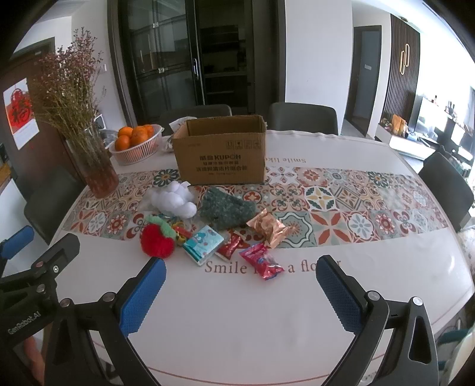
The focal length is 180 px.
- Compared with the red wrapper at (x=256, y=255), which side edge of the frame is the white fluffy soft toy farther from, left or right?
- Right.
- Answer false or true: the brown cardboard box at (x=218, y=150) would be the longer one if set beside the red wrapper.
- True.
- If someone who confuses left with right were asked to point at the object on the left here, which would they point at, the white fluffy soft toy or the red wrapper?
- The red wrapper.
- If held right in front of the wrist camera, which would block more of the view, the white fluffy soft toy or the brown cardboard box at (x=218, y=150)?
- The brown cardboard box.
